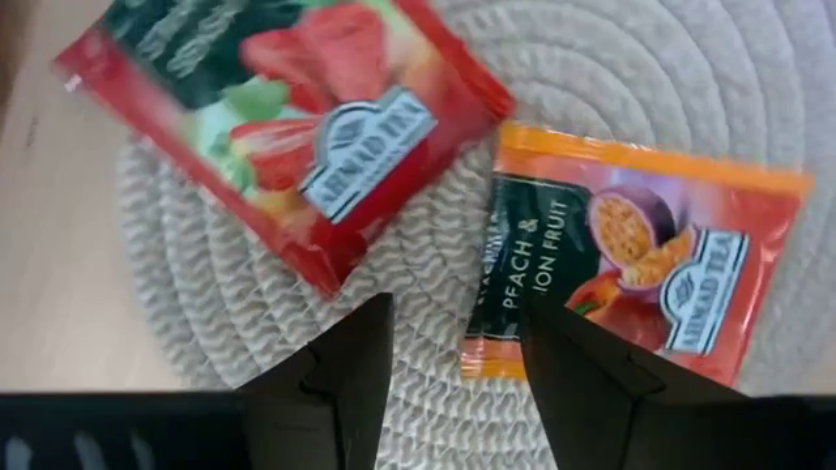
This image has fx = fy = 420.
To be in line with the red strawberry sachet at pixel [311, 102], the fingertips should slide 3.3 cm left.
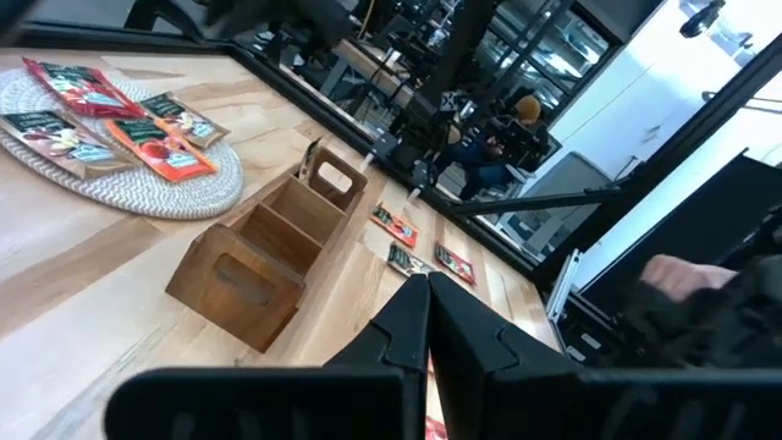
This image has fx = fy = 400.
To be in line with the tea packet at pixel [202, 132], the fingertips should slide 21.1 cm left.
